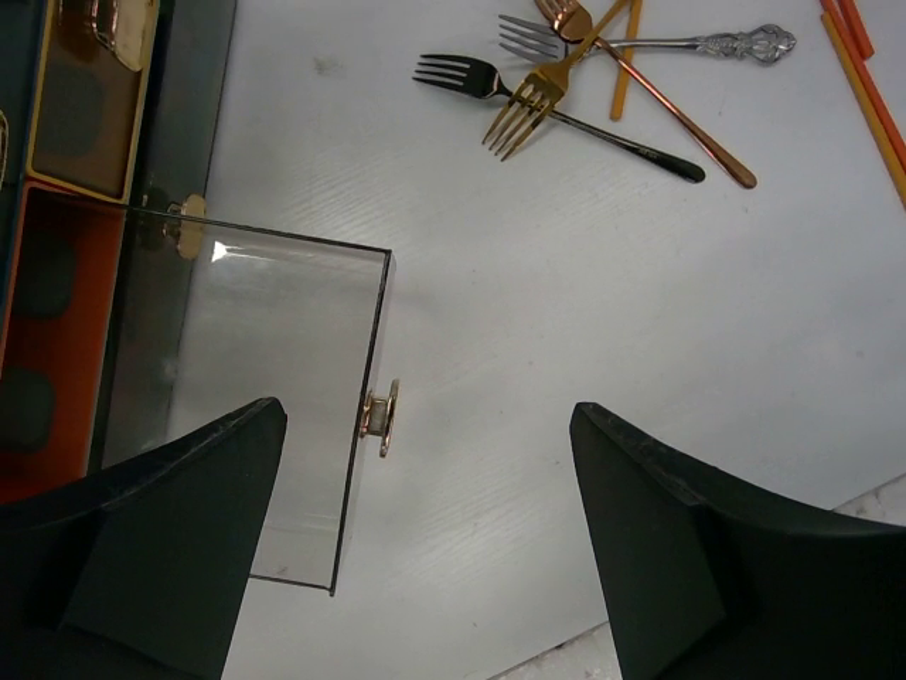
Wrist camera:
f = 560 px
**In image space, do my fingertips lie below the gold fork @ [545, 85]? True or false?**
true

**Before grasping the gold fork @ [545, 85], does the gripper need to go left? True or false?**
false

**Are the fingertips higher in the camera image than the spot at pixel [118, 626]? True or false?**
true

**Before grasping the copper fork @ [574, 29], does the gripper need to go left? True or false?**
false

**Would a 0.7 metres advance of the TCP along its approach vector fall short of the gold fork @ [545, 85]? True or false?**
false

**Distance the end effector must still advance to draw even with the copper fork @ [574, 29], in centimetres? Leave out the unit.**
31.8

